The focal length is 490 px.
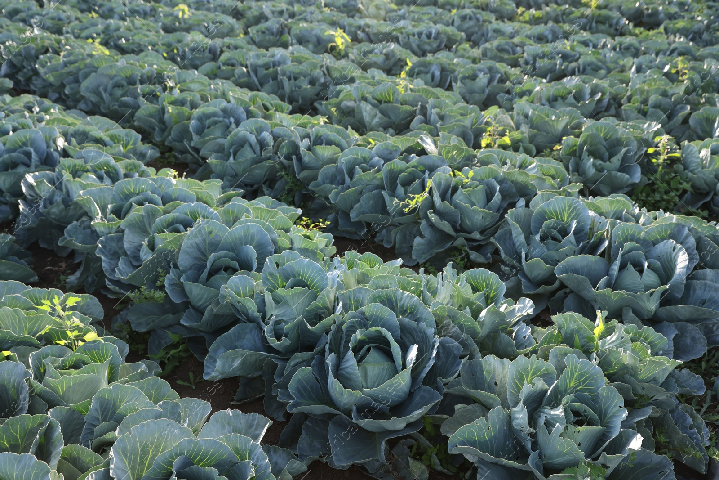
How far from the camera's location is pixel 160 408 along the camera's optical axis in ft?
7.23

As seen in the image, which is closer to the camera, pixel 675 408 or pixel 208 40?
pixel 675 408

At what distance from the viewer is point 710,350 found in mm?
3484

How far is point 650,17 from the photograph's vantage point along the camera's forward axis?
1035cm

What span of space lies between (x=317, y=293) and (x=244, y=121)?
2878mm

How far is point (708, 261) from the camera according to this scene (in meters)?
3.46

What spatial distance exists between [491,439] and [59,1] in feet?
44.0

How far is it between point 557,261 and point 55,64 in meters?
7.52

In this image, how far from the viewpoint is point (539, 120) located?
545cm

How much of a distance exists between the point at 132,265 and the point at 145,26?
7.66m

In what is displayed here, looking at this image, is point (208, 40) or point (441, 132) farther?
point (208, 40)

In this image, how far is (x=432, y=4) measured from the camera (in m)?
11.6

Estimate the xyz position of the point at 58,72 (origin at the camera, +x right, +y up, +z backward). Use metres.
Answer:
(-4.37, 2.43, -7.13)

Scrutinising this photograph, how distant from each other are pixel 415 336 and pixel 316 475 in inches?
38.2

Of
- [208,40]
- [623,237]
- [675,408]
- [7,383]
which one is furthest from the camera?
[208,40]

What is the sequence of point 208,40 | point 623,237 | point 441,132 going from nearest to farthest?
point 623,237
point 441,132
point 208,40

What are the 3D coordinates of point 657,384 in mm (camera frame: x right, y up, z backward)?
(1641, -798, -2713)

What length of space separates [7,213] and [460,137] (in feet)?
14.9

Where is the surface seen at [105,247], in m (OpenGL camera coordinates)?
(-1.84, -0.05, -3.56)

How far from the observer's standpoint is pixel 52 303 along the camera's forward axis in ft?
9.81

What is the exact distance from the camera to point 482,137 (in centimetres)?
537

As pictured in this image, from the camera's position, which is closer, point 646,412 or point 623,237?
point 646,412

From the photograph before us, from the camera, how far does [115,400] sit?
2.20m
